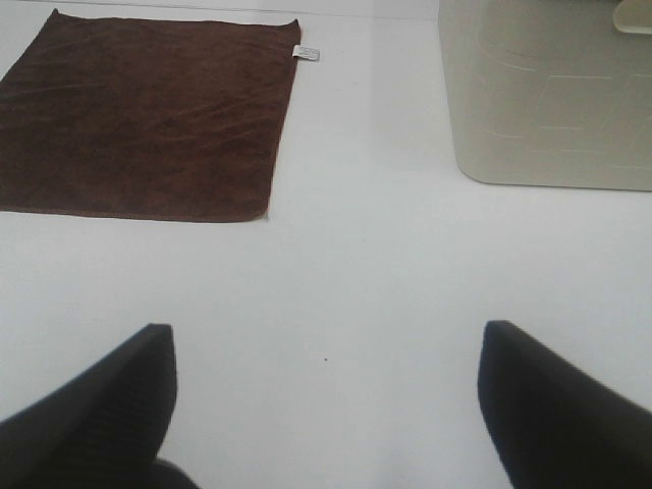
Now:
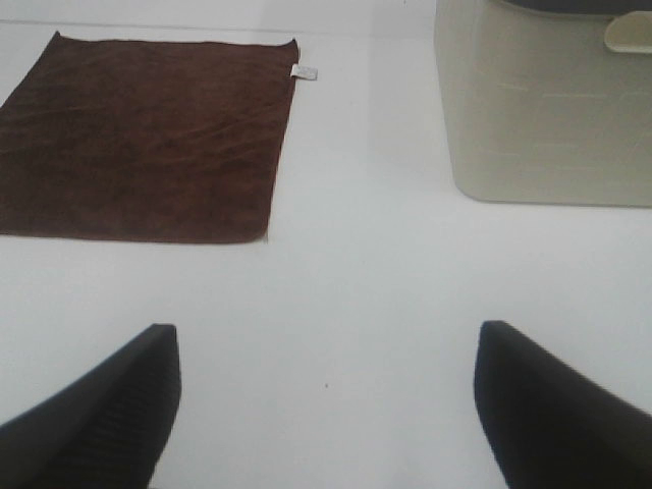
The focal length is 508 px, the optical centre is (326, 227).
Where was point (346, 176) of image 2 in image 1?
[348, 158]
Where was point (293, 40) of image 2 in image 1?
[295, 20]
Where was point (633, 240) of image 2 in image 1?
[634, 226]
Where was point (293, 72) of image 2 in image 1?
[295, 53]
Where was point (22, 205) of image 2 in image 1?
[20, 181]
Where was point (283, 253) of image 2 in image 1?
[284, 233]
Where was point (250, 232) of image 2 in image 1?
[250, 211]
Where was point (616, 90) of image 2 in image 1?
[623, 71]
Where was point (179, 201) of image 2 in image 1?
[179, 179]
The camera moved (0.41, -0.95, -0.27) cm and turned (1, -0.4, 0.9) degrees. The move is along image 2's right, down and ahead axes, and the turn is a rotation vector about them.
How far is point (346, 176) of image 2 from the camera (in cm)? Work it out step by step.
Match in image 1: (348, 158)
Lens distortion: small
With the camera's turn undone = (348, 158) rotated by (-1, 0.4, -0.9) degrees = (350, 167)
Parallax in y = 167 − 176 = -9 px, too small to triangulate
Depth by eye ≈ 51.1 cm
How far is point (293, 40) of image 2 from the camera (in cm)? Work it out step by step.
Match in image 1: (295, 20)
Lens distortion: small
With the camera's turn undone = (295, 20) rotated by (-1, 0.4, -0.9) degrees = (296, 31)
Parallax in y = 31 − 40 = -9 px, too small to triangulate
Depth by eye ≈ 67.4 cm
